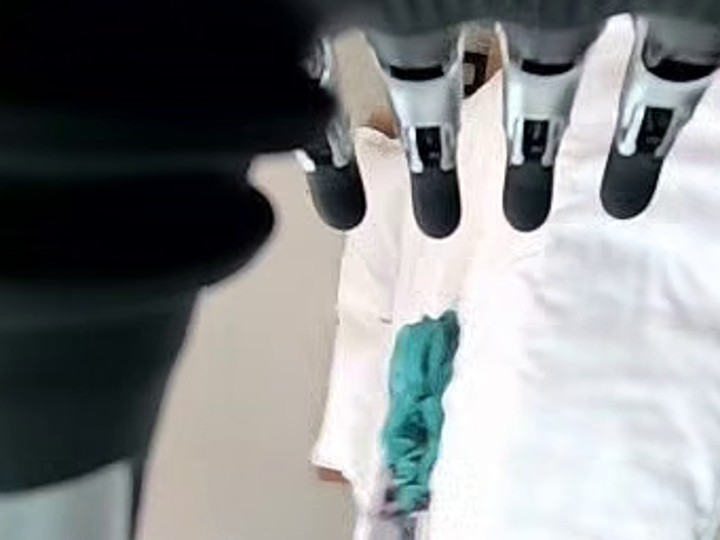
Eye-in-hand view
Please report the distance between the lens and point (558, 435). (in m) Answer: 0.544 metres
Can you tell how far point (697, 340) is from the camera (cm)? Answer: 50.2 centimetres
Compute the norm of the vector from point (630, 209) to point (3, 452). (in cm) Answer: 14.2 centimetres
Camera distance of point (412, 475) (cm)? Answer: 68.5 centimetres
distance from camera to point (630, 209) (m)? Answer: 0.164 metres
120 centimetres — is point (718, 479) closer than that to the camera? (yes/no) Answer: yes
